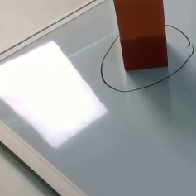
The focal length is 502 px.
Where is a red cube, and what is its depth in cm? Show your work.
Position in the image: (144, 48)
Endpoints: (117, 22), (164, 16)
Span in pixels = √((164 − 117)² + (22 − 16)²) = 47 px
Real span ≈ 4.8 cm
Distance = focal length × real span ÷ span in pixels = 502 × 4.8 ÷ 47 = 51.3 cm
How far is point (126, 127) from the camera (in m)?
0.513
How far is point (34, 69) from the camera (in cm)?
58.6
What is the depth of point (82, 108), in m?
0.536
